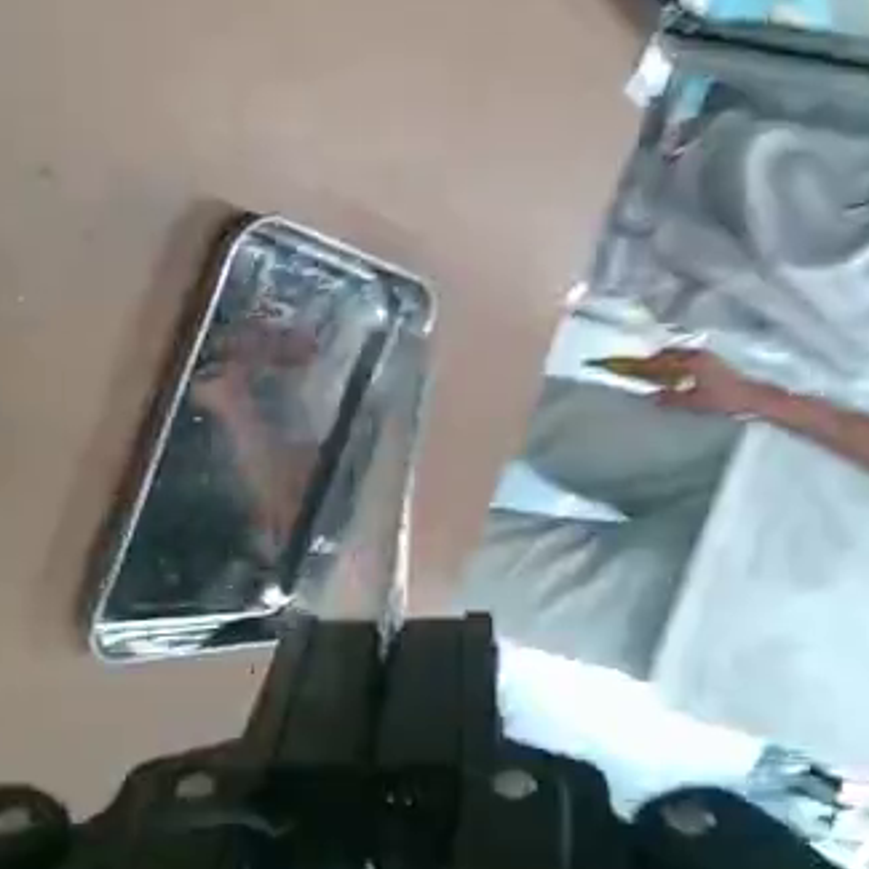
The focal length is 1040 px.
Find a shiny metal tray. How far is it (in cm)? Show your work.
Location: (260, 512)
Opposite edges: (233, 646), (341, 244)
Span in pixels = √((341 - 233)² + (646 - 244)²) = 416 px
Actual span ≈ 27.2 cm
Distance = focal length × actual span / span in pixels = 1040 × 27.2 / 416 = 68.0 cm
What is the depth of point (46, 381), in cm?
50.0
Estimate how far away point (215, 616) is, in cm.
65.6
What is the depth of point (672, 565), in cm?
125.3
